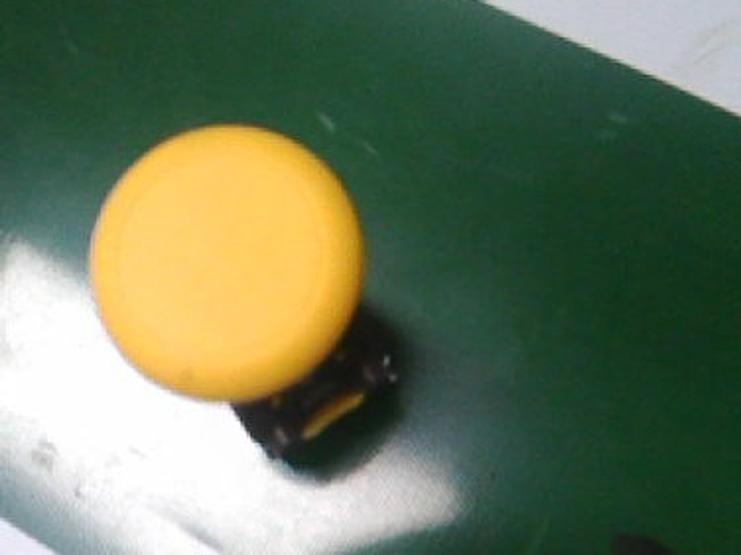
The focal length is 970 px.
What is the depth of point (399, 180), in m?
0.210
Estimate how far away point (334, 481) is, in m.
0.199
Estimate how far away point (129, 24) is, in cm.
22.5
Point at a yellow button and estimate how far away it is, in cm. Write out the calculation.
Position in the image: (227, 254)
Edge pixels: (166, 385), (289, 139)
Apparent span = √((289 - 166)² + (385 - 139)²) = 275 px
Physical span ≈ 4.0 cm
Depth = focal length × physical span / apparent span = 970 × 4.0 / 275 = 14.1 cm
